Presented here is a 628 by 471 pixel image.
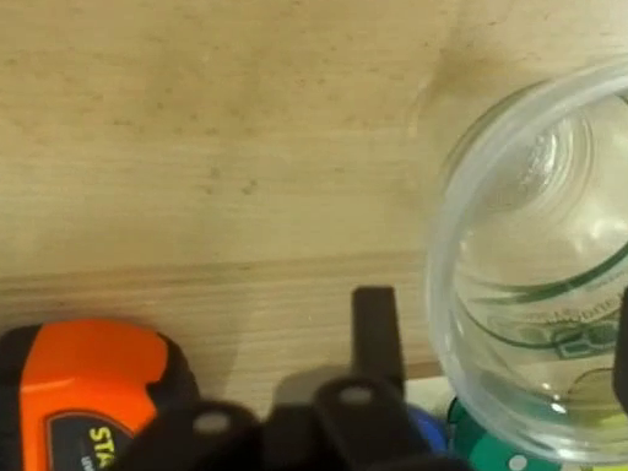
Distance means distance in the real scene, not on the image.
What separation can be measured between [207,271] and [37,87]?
0.248 feet

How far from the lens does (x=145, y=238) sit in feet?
0.966

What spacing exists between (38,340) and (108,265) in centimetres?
3.4

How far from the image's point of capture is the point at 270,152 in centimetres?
28.9

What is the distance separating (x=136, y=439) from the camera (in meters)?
0.112

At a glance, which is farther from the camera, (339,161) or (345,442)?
(339,161)

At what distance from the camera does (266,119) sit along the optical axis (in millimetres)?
286

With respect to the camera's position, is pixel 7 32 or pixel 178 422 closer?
pixel 178 422

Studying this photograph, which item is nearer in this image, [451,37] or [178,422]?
[178,422]

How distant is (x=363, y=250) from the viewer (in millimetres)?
301

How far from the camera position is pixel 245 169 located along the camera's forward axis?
11.43 inches

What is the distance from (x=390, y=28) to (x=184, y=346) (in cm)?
12.3

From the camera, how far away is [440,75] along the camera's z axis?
0.938 ft

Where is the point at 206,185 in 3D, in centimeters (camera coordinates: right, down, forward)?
(-3.4, -1.5, 29.1)

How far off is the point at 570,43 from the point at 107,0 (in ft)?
0.464

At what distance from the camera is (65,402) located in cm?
25.8

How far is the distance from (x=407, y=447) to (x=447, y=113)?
19.4 centimetres

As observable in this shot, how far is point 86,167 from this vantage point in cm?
28.7

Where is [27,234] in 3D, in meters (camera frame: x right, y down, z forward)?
(-0.090, 0.000, 0.291)

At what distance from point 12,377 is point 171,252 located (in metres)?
0.063

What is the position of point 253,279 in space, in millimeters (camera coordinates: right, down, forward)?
(-20, 15, 301)
